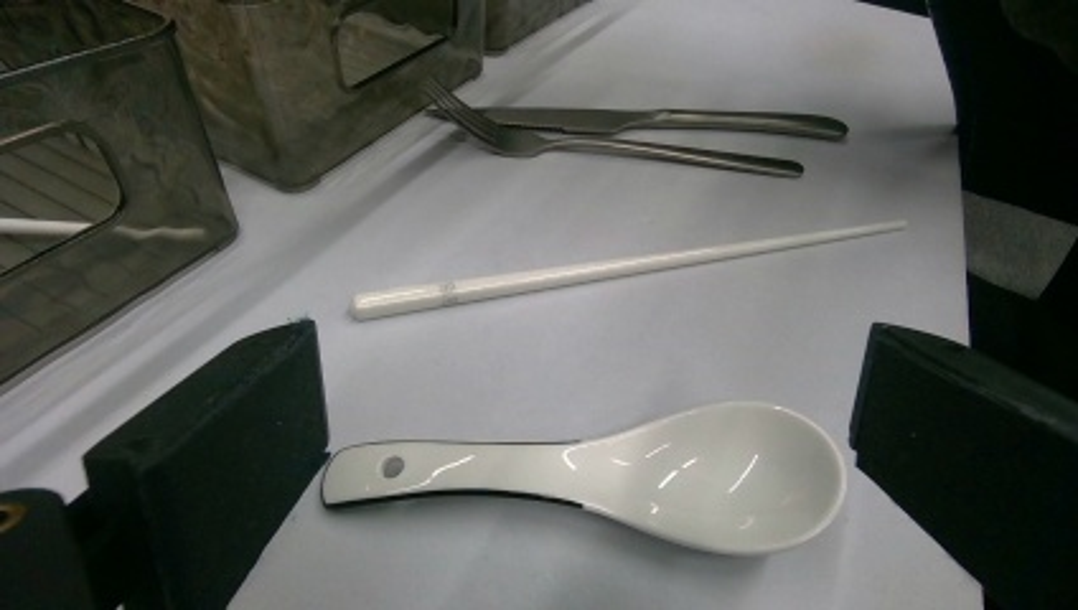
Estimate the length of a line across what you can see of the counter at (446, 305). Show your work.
True size ≈ 30.9 cm
Edges: (138, 305), (964, 305)
Size in the image = 964 - 138 = 826 px
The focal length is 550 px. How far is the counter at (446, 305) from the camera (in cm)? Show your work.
Depth = focal length × true size / size in the image = 550 × 30.9 / 826 = 20.6 cm
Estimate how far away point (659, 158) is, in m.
0.273
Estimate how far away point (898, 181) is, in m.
0.280
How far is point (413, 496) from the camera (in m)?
0.142
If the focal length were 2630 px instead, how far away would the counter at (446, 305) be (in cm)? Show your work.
Depth = focal length × true size / size in the image = 2630 × 30.9 / 826 = 98.4 cm
